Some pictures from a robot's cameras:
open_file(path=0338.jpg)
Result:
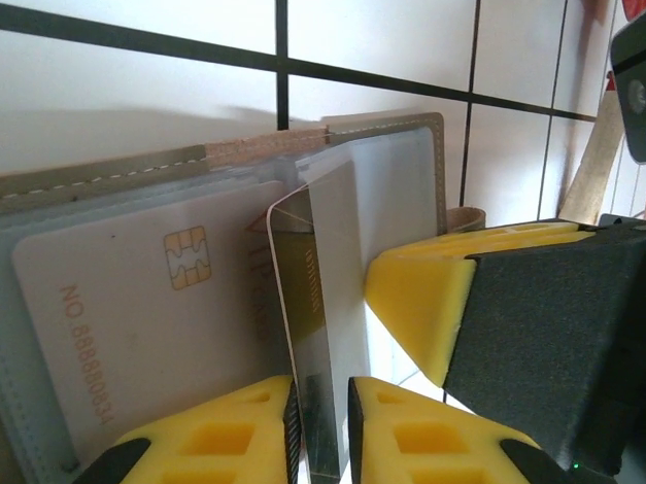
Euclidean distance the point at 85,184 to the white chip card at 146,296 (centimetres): 2.4
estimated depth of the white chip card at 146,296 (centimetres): 7.7
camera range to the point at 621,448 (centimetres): 9.8
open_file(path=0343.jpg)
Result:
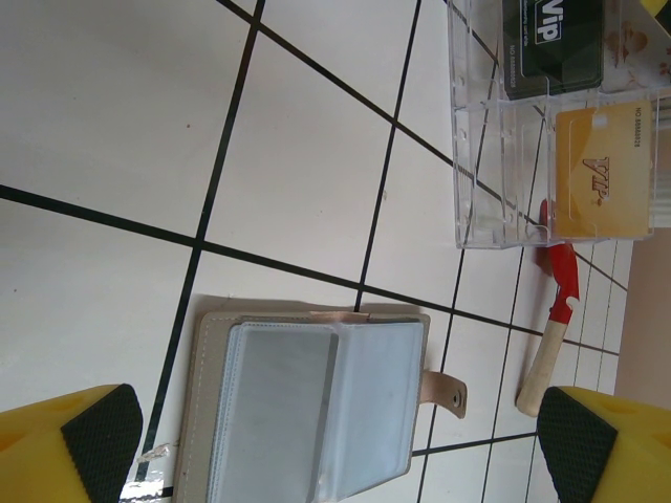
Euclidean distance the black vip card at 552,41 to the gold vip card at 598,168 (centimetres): 8.7
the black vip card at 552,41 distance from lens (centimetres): 26.1
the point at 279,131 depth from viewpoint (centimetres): 19.2
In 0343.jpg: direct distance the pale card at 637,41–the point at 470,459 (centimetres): 32.2
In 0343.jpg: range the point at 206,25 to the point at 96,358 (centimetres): 13.5
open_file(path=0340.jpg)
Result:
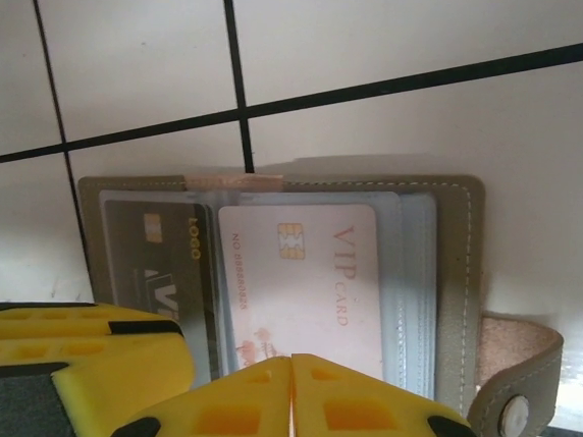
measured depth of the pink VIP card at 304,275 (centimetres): 12.6
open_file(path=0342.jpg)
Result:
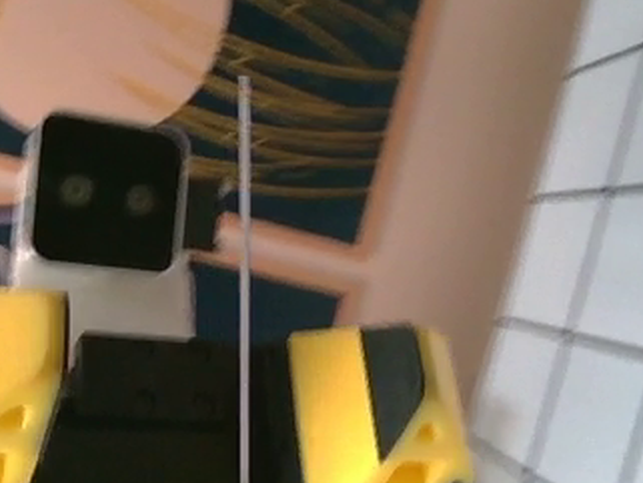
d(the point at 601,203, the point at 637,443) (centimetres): 17.7
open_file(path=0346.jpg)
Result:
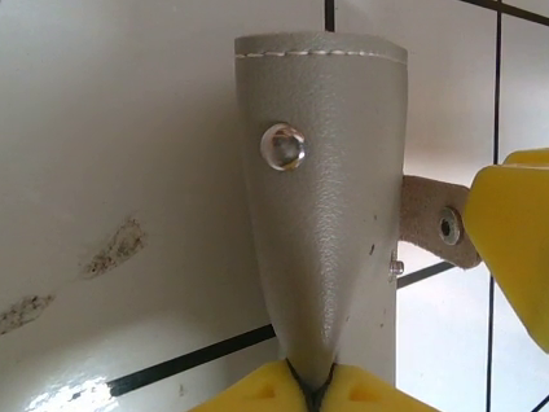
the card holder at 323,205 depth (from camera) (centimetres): 7.6
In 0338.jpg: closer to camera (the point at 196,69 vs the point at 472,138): point at 196,69
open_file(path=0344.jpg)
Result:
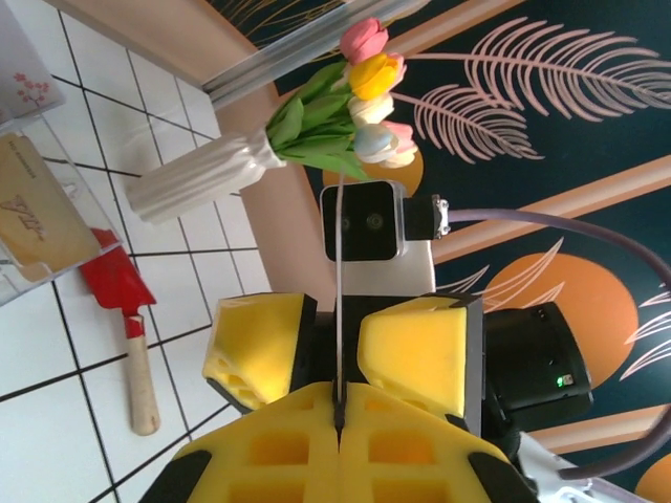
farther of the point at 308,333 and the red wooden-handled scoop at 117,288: red wooden-handled scoop at 117,288
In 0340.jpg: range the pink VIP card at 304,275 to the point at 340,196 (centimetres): 2.8
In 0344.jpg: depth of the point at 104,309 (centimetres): 39.2
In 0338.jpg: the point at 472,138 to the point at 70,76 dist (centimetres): 15.3
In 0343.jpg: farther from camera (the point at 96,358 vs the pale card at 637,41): pale card at 637,41
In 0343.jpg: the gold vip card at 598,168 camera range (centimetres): 27.7
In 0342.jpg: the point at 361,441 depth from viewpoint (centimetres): 16.2
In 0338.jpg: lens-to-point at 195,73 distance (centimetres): 8.8
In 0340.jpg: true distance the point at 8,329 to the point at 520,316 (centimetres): 14.5
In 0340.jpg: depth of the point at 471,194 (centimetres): 10.9
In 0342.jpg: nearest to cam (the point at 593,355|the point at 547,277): point at 593,355
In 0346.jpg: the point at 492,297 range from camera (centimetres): 21.9
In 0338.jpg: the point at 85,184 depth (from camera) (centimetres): 7.5
